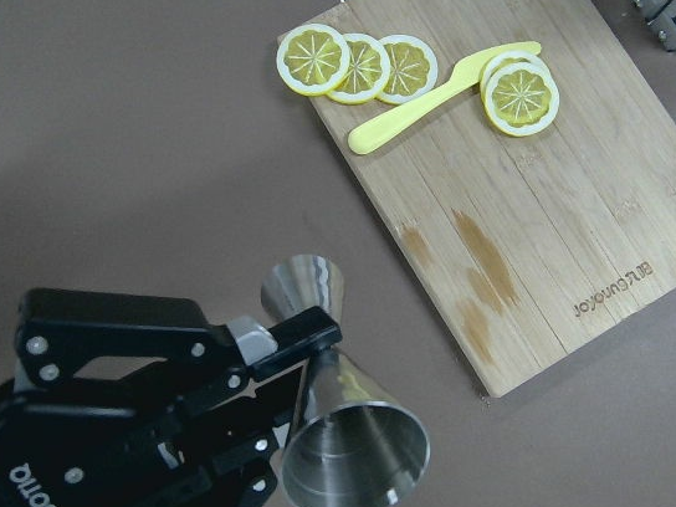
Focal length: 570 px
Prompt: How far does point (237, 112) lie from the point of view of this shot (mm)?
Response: 470

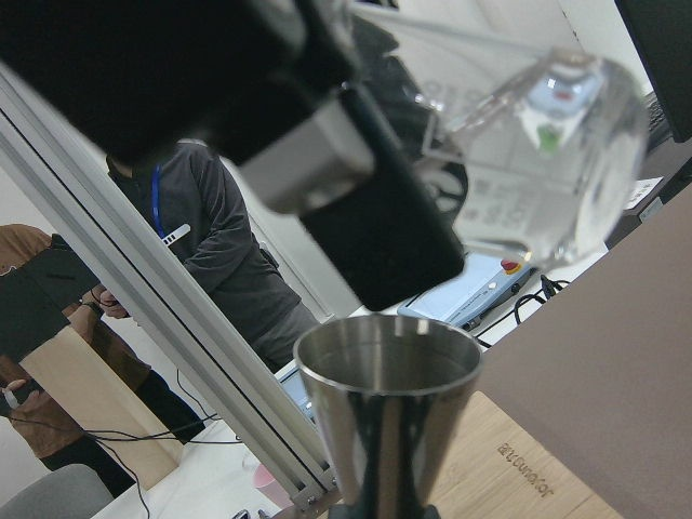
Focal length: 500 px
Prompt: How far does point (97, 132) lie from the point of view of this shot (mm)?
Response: 70

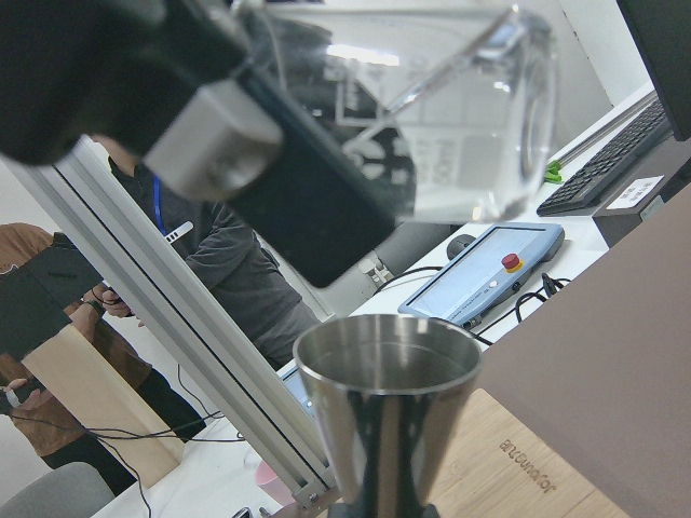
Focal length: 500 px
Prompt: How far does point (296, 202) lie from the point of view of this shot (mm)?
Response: 113

